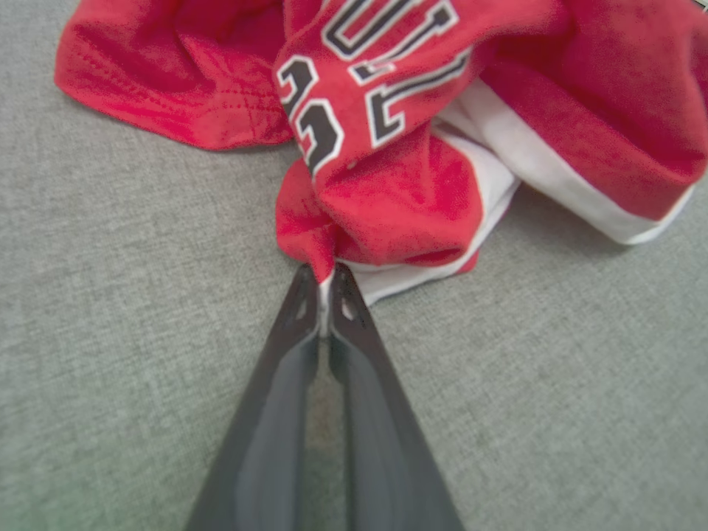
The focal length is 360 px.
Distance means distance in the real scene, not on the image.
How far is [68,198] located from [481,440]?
0.124m

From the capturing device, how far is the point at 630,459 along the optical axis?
104mm

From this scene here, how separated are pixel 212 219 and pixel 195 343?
0.116 ft

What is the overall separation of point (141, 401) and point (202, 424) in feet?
0.045

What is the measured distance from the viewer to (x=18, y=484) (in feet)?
0.191

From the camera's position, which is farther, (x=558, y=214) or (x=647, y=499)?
(x=558, y=214)

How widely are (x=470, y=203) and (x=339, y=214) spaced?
0.120ft

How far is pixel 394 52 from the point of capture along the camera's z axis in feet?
0.257

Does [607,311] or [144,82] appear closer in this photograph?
[144,82]

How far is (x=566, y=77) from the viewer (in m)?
0.095

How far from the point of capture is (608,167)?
0.336ft

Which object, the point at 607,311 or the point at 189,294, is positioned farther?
the point at 607,311

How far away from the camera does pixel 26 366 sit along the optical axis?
0.219 feet

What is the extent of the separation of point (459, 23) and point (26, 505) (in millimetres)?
124

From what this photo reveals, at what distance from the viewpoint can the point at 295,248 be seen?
9.3cm

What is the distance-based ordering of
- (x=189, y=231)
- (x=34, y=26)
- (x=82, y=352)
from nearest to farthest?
(x=82, y=352)
(x=189, y=231)
(x=34, y=26)

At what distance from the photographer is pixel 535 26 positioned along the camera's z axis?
3.15 inches

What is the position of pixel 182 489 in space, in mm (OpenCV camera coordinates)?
(-33, 44, 67)

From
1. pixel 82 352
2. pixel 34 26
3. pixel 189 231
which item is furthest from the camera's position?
pixel 34 26

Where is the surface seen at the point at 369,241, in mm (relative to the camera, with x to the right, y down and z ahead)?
(3, -6, 82)

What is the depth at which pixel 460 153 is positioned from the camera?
0.100 m

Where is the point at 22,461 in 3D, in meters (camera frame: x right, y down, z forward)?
(-0.062, 0.037, 0.060)

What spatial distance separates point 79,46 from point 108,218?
0.186 ft
